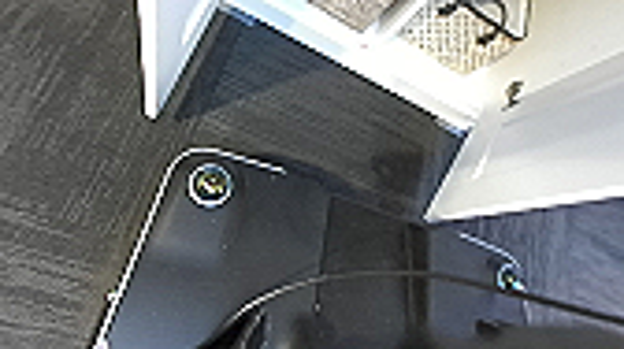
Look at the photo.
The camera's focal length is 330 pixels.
Let me check the distance from the surface at [91, 194] to the surface at [269, 284]. No need to be exact. Write numbers in words. sixteen inches
Which is closer to where the photo was taken from, the surface at [83, 53] or the surface at [202, 157]? the surface at [202, 157]
i need the depth for the surface at [91, 194]
No need to be exact. Write numbers in words. twenty-four inches
Check whether the surface at [68, 31] lies at a greater depth than the surface at [172, 224]. yes
What's the z-distance of the surface at [269, 284] from the camera? No need to be exact. Write numbers in words. seventeen inches
From where this photo was taken, how far away is the surface at [440, 172]? No need to be exact. Write numbers in words. thirty-eight inches
